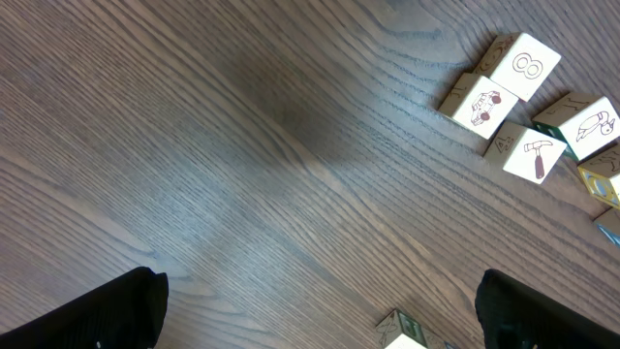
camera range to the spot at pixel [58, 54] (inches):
8.8
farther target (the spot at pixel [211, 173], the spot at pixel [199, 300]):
spot at pixel [199, 300]
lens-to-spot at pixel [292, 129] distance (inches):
9.3
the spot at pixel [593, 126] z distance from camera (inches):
7.8
